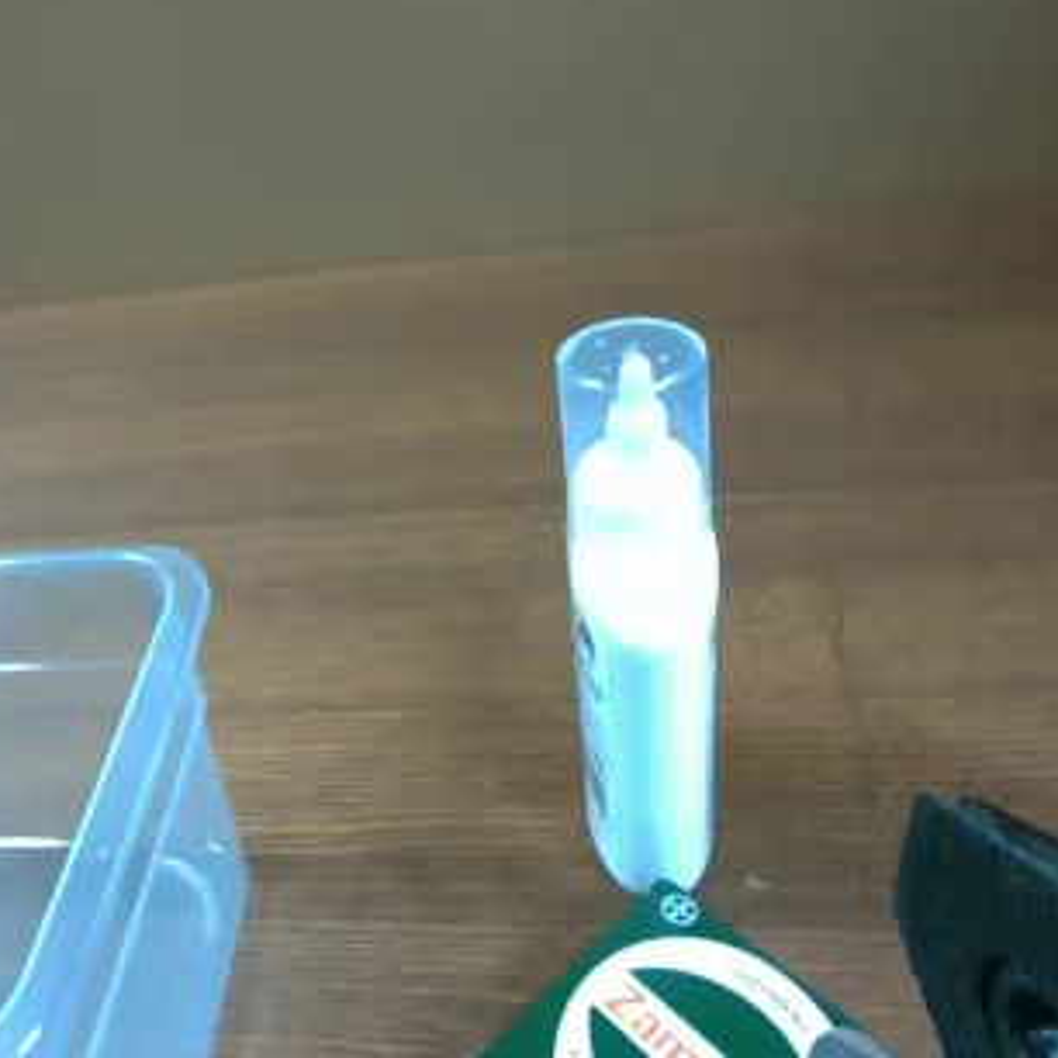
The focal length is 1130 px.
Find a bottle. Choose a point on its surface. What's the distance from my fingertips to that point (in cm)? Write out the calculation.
Where the fingertips would meet: at (388, 844), depth ≈ 9.5 cm
Bottle: at (634, 361), depth ≈ 21.1 cm
Forward = object depth - fingertip depth = 21.1 - 9.5 = 11.6 cm
Right of the fingertips ≈ 4.6 cm
Down from the fingertips ≈ -4.8 cm
Total distance = √(forward² + right² + down²) = √(11.6² + 4.6² + (-4.8)²) = 13.4 cm
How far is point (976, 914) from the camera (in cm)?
8.5
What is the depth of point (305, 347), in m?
0.547
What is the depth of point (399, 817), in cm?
30.6
